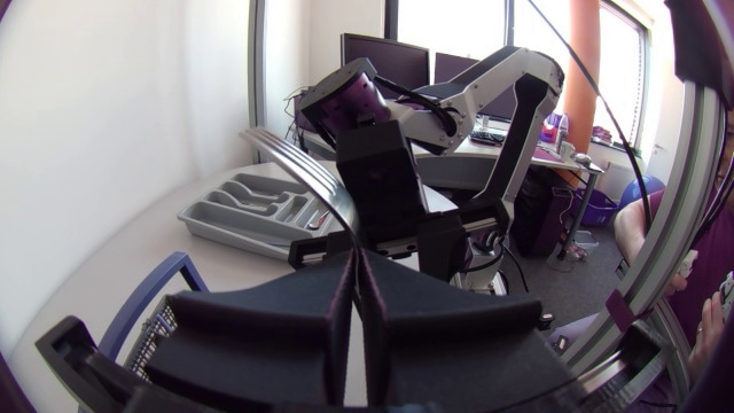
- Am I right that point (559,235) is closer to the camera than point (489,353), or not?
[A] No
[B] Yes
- A
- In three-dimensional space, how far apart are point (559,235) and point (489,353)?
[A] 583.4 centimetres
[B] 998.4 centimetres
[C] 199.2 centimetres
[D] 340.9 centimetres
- C
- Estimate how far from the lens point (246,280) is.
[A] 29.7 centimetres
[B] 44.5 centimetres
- B
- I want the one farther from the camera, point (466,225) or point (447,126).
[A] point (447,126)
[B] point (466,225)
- A
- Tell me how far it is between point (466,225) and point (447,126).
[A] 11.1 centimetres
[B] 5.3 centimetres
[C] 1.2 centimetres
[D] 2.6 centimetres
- A
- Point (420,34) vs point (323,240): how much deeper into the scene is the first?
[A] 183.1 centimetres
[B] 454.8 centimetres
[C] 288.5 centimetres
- A
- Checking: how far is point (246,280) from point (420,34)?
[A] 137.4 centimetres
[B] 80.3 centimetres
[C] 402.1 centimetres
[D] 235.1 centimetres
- D
